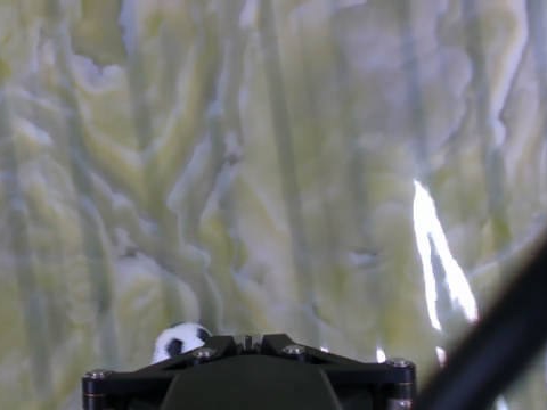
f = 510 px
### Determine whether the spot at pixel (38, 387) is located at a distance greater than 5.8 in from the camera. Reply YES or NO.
YES

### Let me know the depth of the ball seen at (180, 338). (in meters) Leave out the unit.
0.270

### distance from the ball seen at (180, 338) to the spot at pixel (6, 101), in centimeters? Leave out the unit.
16.8

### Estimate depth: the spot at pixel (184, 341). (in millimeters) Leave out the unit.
270

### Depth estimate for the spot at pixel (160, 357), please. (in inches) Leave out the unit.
10.5

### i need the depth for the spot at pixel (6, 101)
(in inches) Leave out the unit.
11.5

